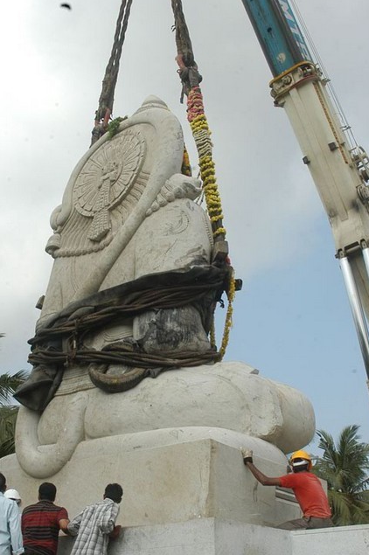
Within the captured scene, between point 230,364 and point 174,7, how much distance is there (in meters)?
5.79

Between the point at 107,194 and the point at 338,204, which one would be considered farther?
the point at 338,204

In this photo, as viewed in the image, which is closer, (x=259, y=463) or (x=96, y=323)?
(x=259, y=463)

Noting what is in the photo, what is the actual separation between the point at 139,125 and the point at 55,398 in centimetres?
317

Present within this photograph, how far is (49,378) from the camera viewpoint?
6.29 meters

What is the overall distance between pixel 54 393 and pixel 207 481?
2.31 metres

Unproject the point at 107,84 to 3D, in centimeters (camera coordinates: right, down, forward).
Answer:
(-106, -264, 956)

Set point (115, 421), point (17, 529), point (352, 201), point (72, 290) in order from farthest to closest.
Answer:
1. point (352, 201)
2. point (72, 290)
3. point (115, 421)
4. point (17, 529)

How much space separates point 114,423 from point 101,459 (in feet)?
1.27

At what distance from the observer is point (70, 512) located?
5.30 m

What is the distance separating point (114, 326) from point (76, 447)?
3.96 ft

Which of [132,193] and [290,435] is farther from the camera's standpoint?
[132,193]

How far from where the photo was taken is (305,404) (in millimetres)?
5825

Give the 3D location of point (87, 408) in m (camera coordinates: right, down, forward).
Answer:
(-0.83, 1.13, 5.84)

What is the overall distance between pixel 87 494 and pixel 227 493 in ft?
4.11

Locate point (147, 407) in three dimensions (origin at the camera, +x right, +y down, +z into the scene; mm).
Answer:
(-295, 1036, 5408)

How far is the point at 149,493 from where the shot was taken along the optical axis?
474 centimetres

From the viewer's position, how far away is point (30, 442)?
611 cm

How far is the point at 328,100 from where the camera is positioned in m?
14.5

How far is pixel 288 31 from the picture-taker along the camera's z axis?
1483cm

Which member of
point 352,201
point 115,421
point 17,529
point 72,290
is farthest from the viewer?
point 352,201

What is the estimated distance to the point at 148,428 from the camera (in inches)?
211

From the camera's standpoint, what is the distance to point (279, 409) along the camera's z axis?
17.8 ft
